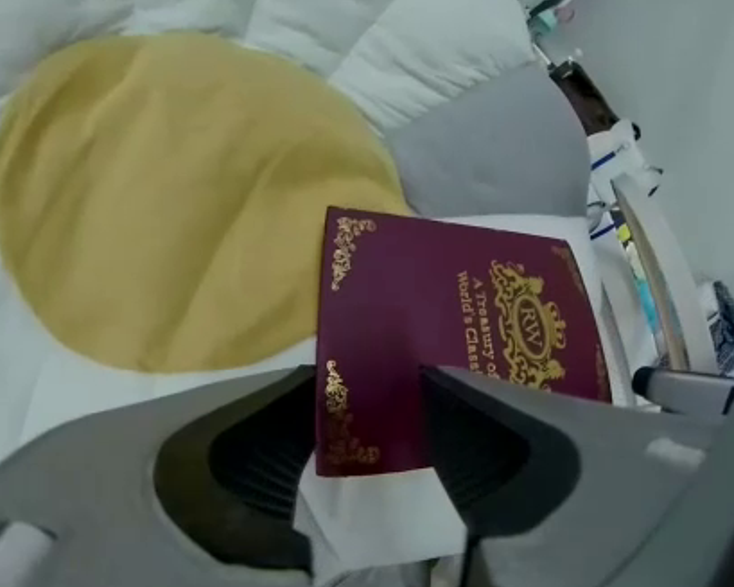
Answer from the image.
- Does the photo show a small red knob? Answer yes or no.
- No
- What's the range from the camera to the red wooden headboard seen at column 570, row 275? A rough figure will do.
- I can't find the red wooden headboard in this picture.
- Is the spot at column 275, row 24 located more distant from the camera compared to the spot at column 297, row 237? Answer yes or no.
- Yes
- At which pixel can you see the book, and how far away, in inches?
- column 463, row 318, 7 inches
